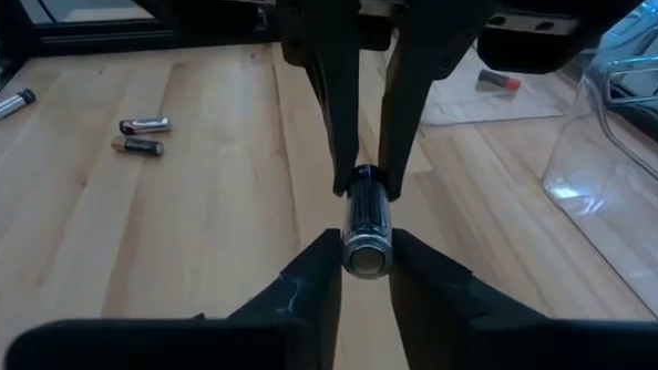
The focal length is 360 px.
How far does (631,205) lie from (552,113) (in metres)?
0.141

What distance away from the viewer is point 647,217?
30.5 centimetres

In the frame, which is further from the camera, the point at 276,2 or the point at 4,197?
the point at 4,197

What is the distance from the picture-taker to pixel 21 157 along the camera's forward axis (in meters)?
0.346

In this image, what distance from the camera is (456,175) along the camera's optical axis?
13.29 inches

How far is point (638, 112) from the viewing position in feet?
1.310

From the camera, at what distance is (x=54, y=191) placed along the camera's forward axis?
1.034ft

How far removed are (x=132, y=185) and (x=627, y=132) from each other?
51.1cm

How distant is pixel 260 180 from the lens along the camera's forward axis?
1.082ft

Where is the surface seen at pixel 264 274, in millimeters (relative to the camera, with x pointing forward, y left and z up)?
(260, 47, -64)

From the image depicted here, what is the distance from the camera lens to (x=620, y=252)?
28.0 centimetres

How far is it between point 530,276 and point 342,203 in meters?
0.152

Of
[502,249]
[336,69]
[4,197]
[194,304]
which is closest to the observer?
[336,69]

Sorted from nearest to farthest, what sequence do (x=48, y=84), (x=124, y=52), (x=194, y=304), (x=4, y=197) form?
(x=194, y=304), (x=4, y=197), (x=48, y=84), (x=124, y=52)

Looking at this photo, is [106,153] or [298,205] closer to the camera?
[298,205]

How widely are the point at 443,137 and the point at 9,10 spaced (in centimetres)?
56.1

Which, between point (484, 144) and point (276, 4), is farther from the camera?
point (484, 144)

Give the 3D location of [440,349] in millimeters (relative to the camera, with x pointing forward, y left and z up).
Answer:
(69, -21, -32)

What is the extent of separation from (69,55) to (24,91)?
0.120 m

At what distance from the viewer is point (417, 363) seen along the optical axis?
0.082 m

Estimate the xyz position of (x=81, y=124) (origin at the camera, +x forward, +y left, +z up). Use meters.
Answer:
(0.385, 0.269, 0.066)

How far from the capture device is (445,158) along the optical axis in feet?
1.162

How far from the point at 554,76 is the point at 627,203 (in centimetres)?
22.9
